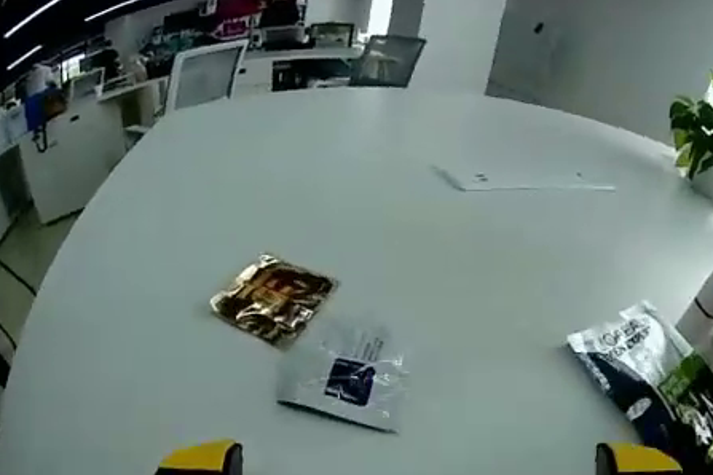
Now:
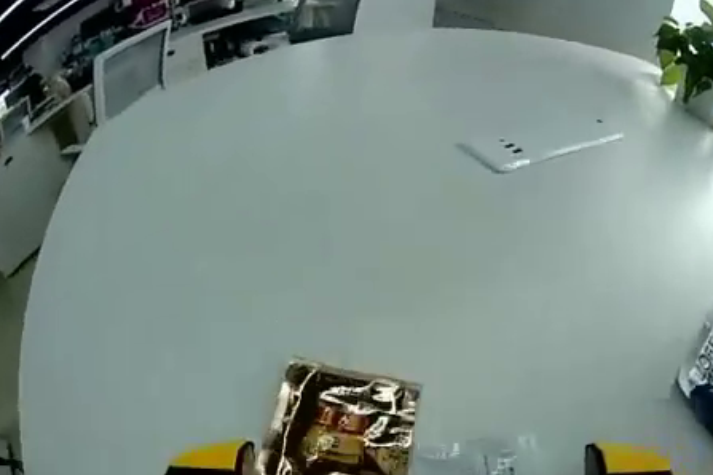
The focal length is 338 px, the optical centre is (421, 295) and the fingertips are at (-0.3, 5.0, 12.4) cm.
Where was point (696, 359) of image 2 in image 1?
[599, 334]
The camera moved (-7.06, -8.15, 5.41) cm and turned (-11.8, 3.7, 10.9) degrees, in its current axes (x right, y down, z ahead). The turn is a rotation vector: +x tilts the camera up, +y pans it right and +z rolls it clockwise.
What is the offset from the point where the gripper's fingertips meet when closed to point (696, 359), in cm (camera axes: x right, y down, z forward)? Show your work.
Same point in image 1: (599, 334)
Lens distortion: too large to triangulate
Depth by eye ≈ 16.3 cm
Right of the camera ≈ 17.9 cm
Down from the camera ≈ 4.2 cm
From the fingertips = (right, down, depth) - fingertips = (17.9, 4.2, 16.3) - (-0.3, 5.0, 12.4) = (18.2, -0.8, 3.9) cm
If I closed now, would that point be between the fingertips? no
